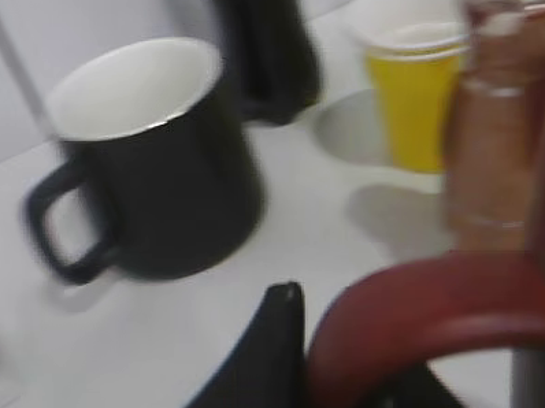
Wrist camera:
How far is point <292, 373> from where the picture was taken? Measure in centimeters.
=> Roughly 8.9 cm from the viewpoint.
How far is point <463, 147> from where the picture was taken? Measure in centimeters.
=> Roughly 23.4 cm from the viewpoint.
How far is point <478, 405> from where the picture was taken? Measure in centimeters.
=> Roughly 24.9 cm from the viewpoint.
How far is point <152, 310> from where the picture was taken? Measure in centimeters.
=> Roughly 32.2 cm from the viewpoint.
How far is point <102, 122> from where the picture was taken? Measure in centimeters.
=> Roughly 32.7 cm from the viewpoint.
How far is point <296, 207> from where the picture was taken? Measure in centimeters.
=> Roughly 35.0 cm from the viewpoint.
